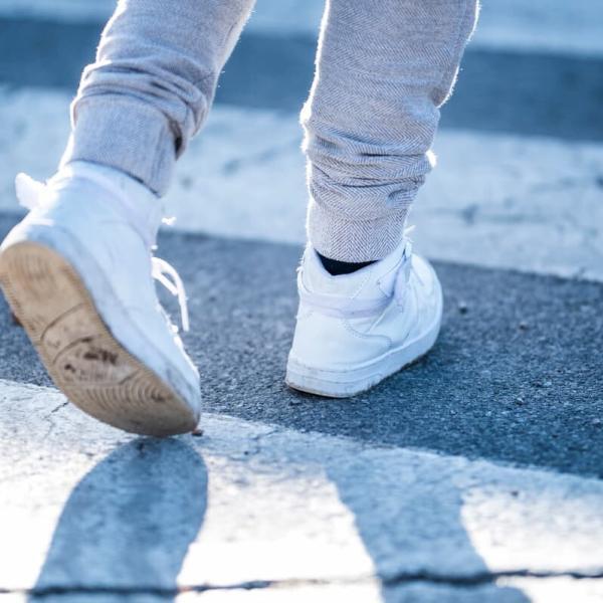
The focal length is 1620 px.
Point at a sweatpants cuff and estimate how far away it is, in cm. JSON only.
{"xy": [124, 139], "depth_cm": 147.9}
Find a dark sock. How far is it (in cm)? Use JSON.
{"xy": [342, 265], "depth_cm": 166.9}
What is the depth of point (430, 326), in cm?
179.3
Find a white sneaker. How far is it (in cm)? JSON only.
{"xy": [362, 323], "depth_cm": 168.0}
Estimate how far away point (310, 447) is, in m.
1.563
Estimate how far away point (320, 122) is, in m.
1.579
